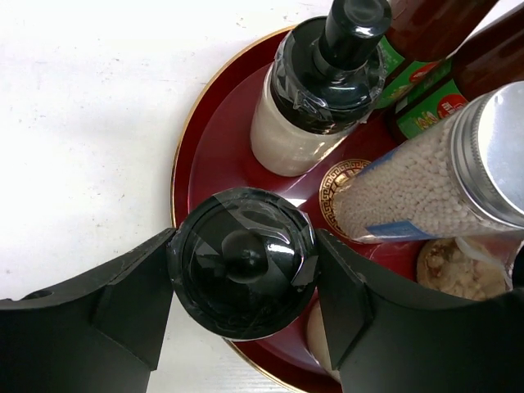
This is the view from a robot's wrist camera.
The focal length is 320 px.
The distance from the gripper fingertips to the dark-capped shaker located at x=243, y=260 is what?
roughly 4.1 centimetres
